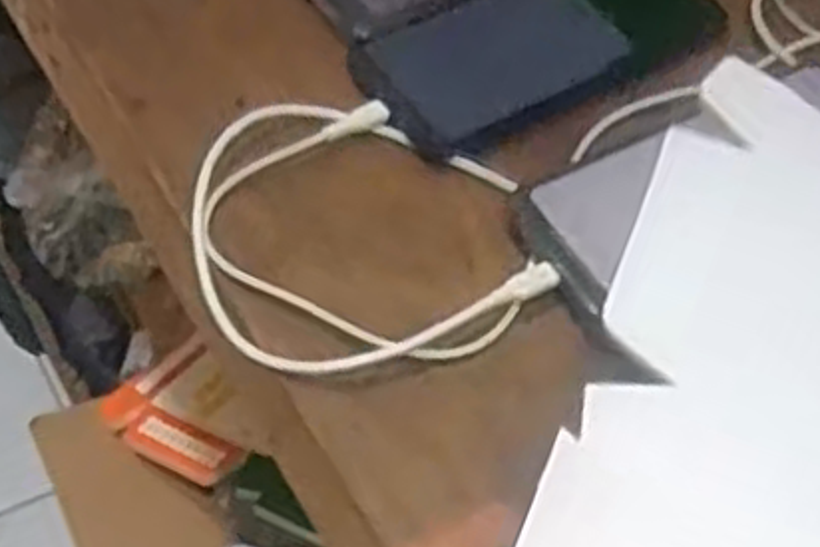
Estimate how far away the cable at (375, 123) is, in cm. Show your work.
Endpoints: (194, 270), (556, 270)
Actual span ≈ 14.8 cm
Span in the image = 556 − 194 = 362 px
Focal length ≈ 1240 px
Distance from the camera = focal length × actual span ÷ span in the image = 1240 × 14.8 ÷ 362 = 50.7 cm
